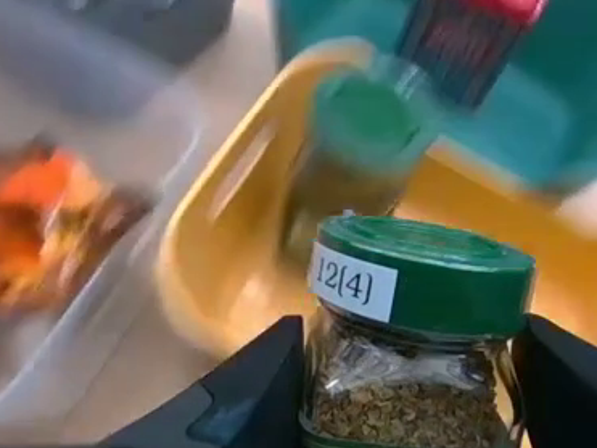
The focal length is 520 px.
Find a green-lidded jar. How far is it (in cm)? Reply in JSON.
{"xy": [420, 286], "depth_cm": 8.3}
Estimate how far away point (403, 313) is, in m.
0.08
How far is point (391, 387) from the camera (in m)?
0.09
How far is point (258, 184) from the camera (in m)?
0.23
